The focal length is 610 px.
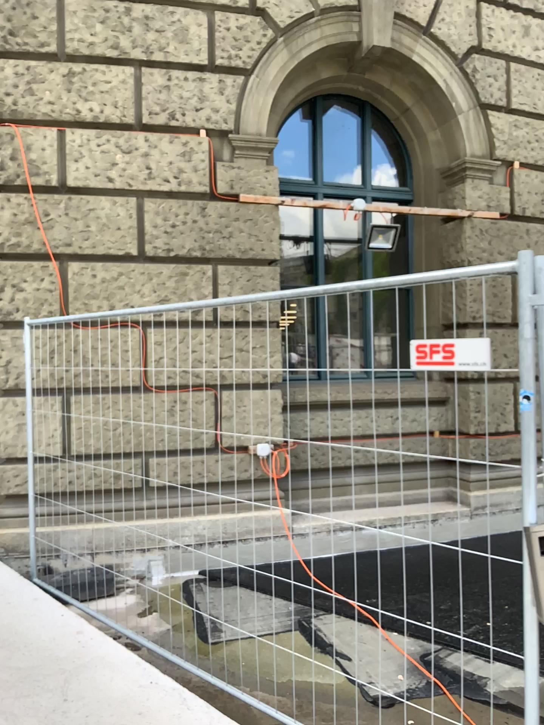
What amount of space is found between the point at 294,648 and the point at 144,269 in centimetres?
290

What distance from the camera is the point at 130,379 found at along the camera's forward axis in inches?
184

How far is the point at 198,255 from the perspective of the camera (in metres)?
4.83

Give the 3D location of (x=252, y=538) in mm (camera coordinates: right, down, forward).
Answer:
(-166, 1407, 4812)

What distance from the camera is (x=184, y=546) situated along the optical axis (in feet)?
15.6

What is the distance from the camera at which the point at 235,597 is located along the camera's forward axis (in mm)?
4129

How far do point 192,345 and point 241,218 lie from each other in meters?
1.10

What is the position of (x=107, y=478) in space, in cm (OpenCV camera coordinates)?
(-128, 92, 471)

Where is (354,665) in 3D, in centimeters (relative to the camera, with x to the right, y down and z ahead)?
(43, 164, 326)

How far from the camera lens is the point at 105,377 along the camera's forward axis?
183 inches

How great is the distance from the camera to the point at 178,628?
3768 millimetres

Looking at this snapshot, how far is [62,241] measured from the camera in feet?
15.2

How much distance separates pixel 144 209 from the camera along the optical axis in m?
4.75

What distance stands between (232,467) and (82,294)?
1.79m

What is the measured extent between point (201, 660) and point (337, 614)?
955 millimetres

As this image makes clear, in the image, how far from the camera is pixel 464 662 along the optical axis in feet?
10.1

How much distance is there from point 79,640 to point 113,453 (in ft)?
5.66

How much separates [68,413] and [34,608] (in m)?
1.53
